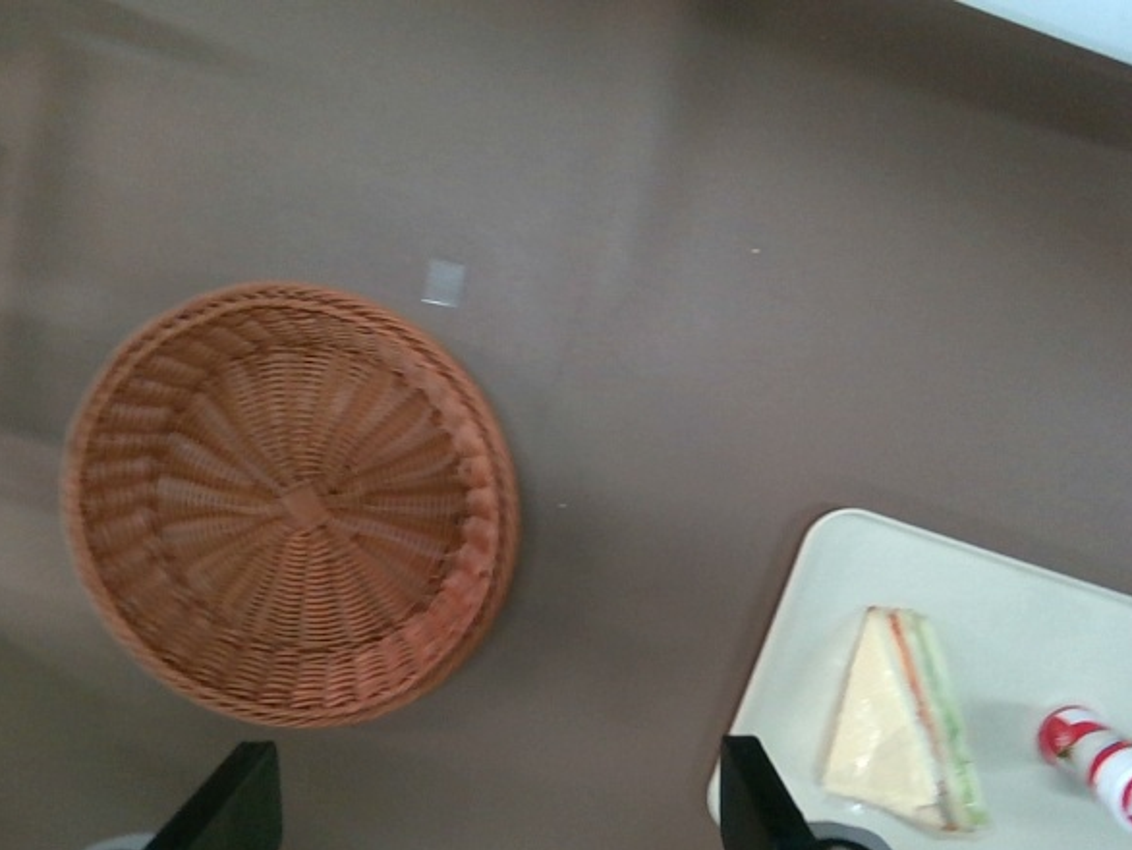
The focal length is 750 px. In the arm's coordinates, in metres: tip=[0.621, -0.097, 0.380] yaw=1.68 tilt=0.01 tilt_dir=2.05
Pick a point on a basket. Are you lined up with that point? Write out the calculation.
Basket: pixel (294, 501)
Spot straight below the gripper: (527, 461)
Error right in the image ≈ -0.165 m
Error up in the image ≈ -0.025 m
Image right, in the arm's axes = (cos(yaw), sin(yaw)) = (cos(1.68), sin(1.68)) = (-0.109, 0.994)
Image up, in the arm's axes = (-sin(yaw), cos(yaw)) = (-0.994, -0.109)
Move = error right · image right + error up · image up = -0.165 · (-0.109, 0.994) + (-0.025) · (-0.994, -0.109) = (0.043, -0.161) m
Goal = tip + move = (0.621, -0.097) + (0.043, -0.161) = (0.664, -0.258) m
Distance to move = √(0.043² + (-0.161)²) = 0.167 m
Lined up (within 0.02 m)? 0.167 ≥ 0.02, so no
